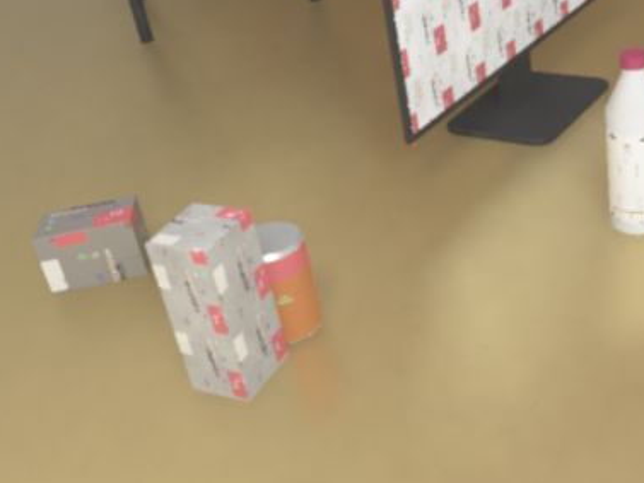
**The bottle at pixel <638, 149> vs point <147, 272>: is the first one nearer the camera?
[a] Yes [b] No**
a

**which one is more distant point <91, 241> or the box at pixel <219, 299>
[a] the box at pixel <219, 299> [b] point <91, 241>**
b

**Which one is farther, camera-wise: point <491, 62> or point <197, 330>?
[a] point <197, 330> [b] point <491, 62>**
b

